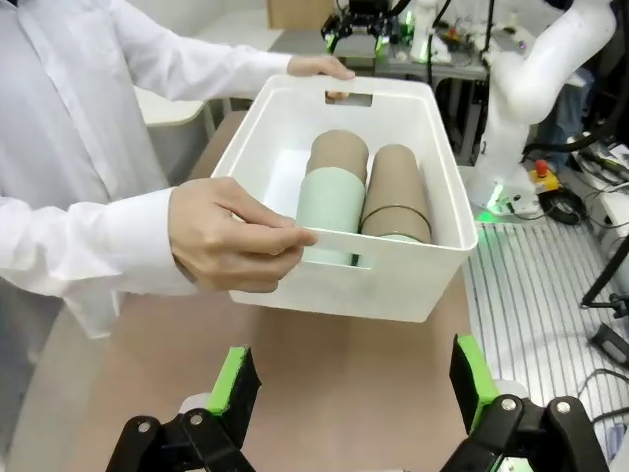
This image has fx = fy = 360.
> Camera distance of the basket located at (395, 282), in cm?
That's 36.4 cm.
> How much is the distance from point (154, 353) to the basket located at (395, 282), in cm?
I'd say 40.4 cm.
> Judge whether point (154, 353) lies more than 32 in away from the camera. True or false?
False.
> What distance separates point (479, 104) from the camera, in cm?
It's about 178.0 cm away.
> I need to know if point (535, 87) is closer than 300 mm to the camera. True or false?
False.
